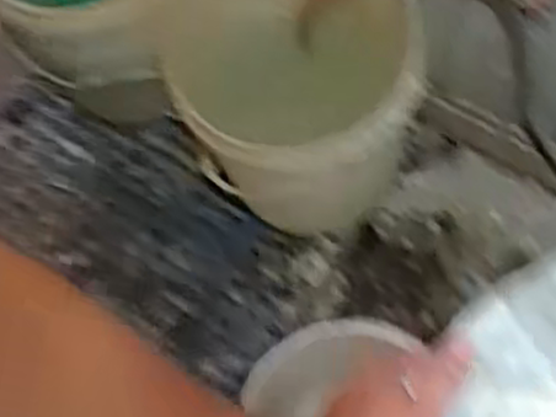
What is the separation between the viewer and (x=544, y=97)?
121.2 centimetres

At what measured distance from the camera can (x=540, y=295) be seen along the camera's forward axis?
20.74 inches

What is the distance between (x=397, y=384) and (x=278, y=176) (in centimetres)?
67.2

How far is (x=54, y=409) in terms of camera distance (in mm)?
349

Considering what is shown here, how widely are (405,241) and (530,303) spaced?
100.5 centimetres

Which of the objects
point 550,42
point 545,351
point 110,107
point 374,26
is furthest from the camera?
point 110,107

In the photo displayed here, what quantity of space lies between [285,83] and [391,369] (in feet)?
3.379

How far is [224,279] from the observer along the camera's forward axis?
4.828 ft

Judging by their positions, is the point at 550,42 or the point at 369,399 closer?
the point at 369,399

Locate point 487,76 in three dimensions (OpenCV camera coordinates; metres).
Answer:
(0.296, -0.186, 1.287)

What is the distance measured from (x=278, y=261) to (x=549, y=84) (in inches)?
20.14

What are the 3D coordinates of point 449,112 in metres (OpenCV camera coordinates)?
(0.275, -0.154, 1.473)

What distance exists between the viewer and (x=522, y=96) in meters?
1.261

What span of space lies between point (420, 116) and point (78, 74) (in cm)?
54.3

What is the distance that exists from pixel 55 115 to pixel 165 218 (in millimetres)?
294

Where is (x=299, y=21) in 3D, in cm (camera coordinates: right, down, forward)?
(3.3, -28.6, 140.9)

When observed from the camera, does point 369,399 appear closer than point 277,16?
Yes

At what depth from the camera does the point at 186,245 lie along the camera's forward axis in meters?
1.499

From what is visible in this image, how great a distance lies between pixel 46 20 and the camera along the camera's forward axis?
1.267 meters

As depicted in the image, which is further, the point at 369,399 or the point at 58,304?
the point at 369,399

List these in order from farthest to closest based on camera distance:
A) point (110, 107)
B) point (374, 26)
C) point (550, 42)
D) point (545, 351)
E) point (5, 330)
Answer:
point (110, 107)
point (374, 26)
point (550, 42)
point (545, 351)
point (5, 330)

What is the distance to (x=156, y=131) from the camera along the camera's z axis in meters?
1.562

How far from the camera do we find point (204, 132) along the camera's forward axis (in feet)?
3.724
